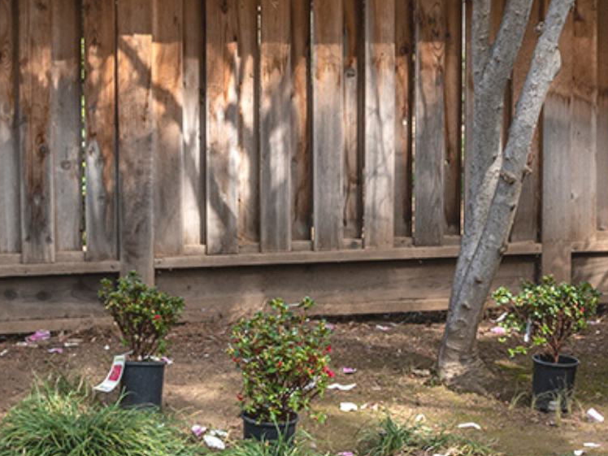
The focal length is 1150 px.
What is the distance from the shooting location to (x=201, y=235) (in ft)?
23.6

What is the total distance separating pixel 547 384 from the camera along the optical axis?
5596 mm

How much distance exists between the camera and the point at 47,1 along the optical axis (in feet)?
22.3

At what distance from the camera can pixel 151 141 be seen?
22.9 ft

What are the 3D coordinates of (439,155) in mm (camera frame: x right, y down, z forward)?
(874, -471, 7585)

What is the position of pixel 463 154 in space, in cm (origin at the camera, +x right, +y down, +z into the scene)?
(104, -49, 768)

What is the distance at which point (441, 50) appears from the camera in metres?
7.61

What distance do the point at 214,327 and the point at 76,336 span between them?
2.80ft

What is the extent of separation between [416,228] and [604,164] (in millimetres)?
1421

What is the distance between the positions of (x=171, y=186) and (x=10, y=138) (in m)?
1.02

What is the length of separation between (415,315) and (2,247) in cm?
276

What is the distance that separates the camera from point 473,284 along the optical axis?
5985 millimetres

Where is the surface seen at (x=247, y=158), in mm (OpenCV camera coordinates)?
(-359, -442, 7264)

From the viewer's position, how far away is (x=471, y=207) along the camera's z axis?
6.19 meters

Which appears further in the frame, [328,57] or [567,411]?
[328,57]

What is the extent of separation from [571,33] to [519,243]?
4.69 ft

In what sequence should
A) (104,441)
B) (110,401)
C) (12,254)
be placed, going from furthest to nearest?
(12,254) → (110,401) → (104,441)

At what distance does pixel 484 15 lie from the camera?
602cm

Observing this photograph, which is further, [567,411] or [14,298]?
[14,298]

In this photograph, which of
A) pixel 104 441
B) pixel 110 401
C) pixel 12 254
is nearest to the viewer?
pixel 104 441

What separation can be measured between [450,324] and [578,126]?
239 cm

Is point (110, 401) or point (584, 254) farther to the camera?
point (584, 254)

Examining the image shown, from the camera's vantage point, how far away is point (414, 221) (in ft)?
24.9
